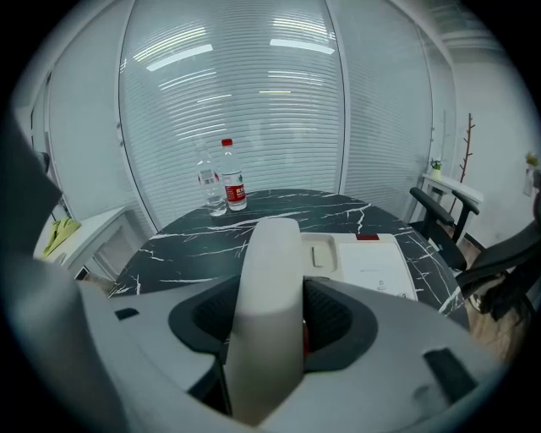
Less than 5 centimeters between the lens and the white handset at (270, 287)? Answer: no
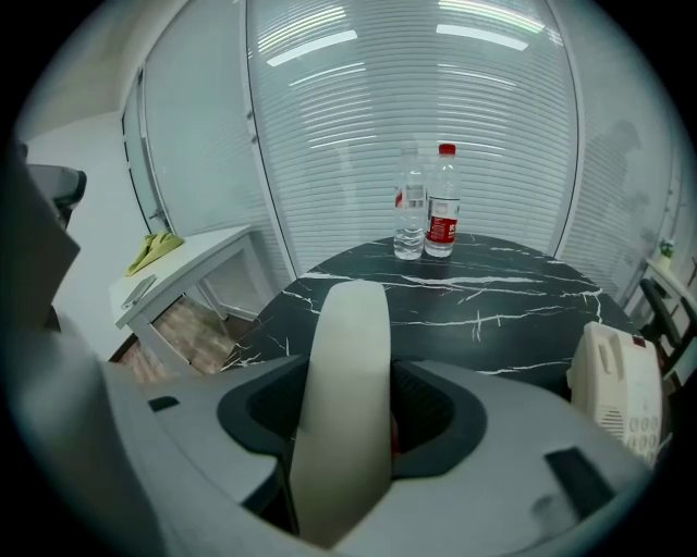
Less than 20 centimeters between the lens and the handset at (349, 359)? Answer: yes
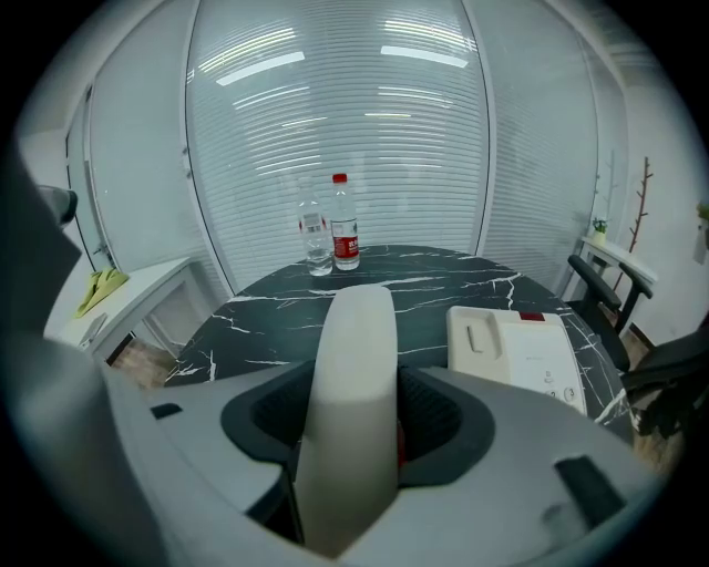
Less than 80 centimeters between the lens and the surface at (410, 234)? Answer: yes
